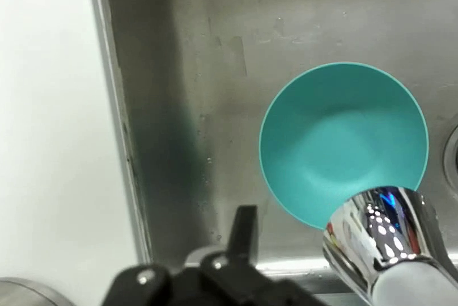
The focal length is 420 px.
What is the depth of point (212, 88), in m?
0.489
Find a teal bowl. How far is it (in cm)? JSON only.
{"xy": [343, 139], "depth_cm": 47.5}
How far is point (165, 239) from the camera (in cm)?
42.7
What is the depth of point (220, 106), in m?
0.492
